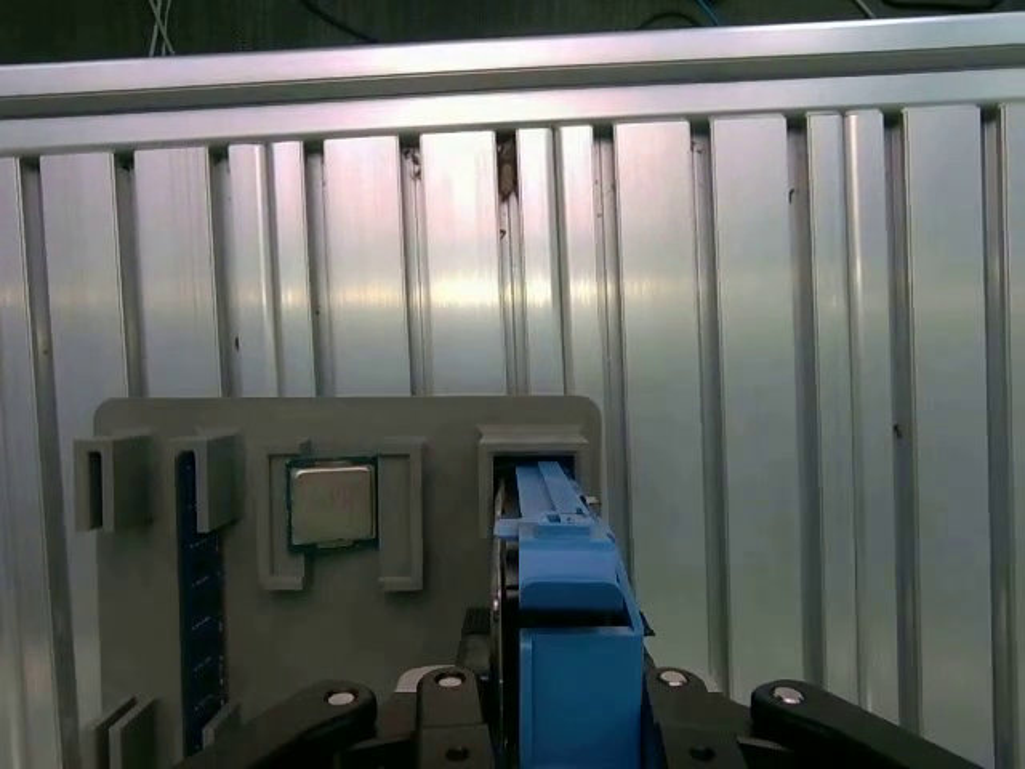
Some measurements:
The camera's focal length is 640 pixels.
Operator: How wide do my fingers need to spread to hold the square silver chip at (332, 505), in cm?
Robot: 3.2
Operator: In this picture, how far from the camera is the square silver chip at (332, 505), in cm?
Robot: 24.9
